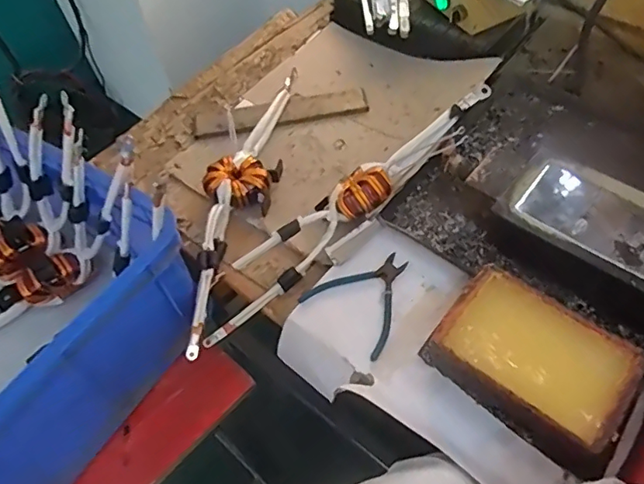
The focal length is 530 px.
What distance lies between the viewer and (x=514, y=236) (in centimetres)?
69.9

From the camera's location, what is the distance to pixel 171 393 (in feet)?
2.404

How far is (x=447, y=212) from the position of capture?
2.484 ft

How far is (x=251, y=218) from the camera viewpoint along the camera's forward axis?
821 millimetres

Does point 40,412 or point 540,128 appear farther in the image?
point 540,128

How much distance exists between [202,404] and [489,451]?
14.67 inches

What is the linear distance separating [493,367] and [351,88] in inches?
23.33

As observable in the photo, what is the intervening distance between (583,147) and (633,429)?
17.10 inches

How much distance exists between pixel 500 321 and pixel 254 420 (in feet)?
2.978

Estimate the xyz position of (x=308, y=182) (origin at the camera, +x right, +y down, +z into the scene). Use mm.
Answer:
(-20, -97, 860)

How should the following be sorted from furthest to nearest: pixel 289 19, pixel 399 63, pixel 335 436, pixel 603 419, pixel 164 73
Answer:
pixel 164 73 → pixel 335 436 → pixel 289 19 → pixel 399 63 → pixel 603 419

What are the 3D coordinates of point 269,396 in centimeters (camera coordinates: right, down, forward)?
(-12.6, 38.3, 135.0)

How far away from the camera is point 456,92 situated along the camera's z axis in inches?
34.19

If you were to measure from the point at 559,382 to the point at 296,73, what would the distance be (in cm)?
70.0

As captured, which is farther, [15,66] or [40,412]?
[15,66]

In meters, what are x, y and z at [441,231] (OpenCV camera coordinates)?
(0.171, -0.016, 0.739)

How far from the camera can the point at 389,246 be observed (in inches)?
28.69

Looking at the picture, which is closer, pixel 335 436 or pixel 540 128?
pixel 540 128

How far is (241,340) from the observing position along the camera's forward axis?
52.81 inches

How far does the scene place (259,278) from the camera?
2.529ft

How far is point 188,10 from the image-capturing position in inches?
61.69

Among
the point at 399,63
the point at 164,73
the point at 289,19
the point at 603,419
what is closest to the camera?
the point at 603,419

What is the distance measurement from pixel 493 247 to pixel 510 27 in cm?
48.7
